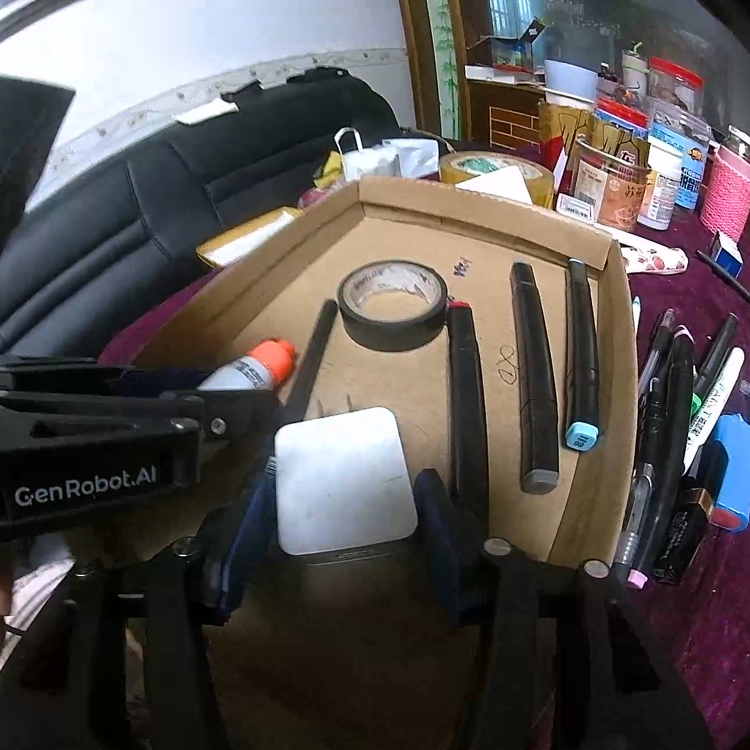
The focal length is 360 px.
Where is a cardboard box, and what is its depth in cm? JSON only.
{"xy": [471, 237], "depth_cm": 23.4}
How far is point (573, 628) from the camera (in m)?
0.048
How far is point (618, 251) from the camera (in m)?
0.156
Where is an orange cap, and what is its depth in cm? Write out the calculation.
Position in the image: (275, 354)
Opposite edges: (262, 341), (290, 373)
Apparent span = √((290 − 262)² + (373 − 341)²) = 43 px
Physical span ≈ 2.1 cm
Distance = focal length × physical span / apparent span = 360 × 2.1 / 43 = 17.6 cm
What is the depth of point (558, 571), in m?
0.063
